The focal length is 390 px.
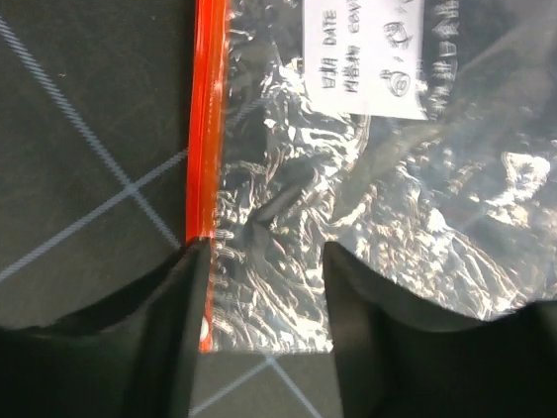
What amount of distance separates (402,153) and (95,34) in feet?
0.440

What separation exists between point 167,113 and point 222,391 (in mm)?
137

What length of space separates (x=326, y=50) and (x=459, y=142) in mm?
79

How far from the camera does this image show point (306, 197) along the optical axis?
0.174 metres

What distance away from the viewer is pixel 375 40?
15.8 centimetres

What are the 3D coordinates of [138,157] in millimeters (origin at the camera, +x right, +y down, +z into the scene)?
(-55, -20, 152)

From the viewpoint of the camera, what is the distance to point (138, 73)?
14.3 cm

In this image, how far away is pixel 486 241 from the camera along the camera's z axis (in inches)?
8.09

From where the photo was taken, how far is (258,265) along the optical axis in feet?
0.586

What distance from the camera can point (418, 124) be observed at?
0.576ft

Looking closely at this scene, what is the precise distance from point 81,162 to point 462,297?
200mm

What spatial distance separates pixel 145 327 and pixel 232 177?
9.7cm

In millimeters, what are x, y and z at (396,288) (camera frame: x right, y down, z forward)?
(29, 20, 96)

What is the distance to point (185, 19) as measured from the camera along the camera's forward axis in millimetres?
141

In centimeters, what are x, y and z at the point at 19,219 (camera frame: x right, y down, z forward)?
(-10.1, 0.4, 14.8)

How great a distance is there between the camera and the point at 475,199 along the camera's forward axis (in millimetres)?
195

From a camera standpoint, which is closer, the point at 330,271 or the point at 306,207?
the point at 330,271

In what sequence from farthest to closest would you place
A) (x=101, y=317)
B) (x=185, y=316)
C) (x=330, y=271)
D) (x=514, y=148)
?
1. (x=514, y=148)
2. (x=330, y=271)
3. (x=185, y=316)
4. (x=101, y=317)

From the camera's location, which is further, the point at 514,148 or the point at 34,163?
the point at 514,148

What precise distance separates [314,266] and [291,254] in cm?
1.4

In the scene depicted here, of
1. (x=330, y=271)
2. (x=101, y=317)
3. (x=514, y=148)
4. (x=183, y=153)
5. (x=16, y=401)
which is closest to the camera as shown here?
(x=16, y=401)

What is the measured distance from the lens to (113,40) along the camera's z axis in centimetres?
13.7

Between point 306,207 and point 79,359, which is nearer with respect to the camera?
point 79,359
